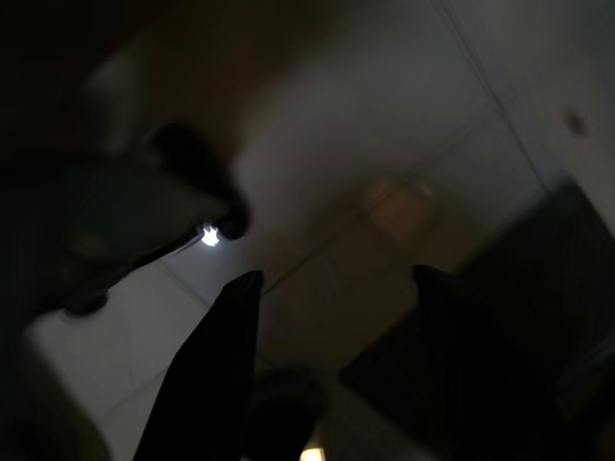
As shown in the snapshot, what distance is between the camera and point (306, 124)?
0.57 m

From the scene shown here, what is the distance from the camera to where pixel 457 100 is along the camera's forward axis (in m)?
0.61

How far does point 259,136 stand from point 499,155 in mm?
396

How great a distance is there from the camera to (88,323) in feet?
1.91

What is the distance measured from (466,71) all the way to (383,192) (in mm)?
230

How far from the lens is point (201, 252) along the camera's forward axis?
1.891 ft

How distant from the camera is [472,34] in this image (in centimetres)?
60.0

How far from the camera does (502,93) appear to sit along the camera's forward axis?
2.057ft

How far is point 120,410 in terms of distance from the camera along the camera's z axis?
2.054ft

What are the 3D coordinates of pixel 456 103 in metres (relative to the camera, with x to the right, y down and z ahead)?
(0.239, -0.190, 0.612)

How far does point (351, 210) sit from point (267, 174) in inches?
5.61

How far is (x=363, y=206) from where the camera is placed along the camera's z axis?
0.61m

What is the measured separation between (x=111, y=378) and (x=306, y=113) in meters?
0.51

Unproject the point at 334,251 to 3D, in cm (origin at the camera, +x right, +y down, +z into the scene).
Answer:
(4.6, 4.4, 61.6)

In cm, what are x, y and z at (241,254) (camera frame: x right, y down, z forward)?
(-9.8, 4.7, 58.9)

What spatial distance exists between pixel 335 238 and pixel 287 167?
0.443 feet

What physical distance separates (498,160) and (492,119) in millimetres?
68

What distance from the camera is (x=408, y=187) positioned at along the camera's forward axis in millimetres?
622
